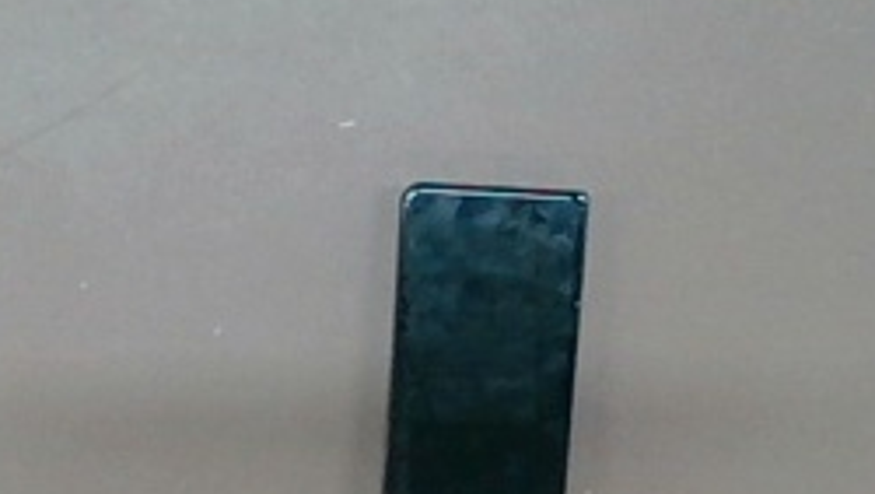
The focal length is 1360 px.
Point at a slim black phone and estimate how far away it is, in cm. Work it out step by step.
Pixel: (484, 383)
Edges: (388, 379), (573, 390)
Span in the image = √((573 - 388)² + (390 - 379)²) = 185 px
Physical span ≈ 7.3 cm
Depth = focal length · physical span / span in the image = 1360 · 7.3 / 185 = 53.7 cm
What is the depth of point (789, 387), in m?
0.541
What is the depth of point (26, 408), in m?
0.541
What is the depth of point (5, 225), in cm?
52.9
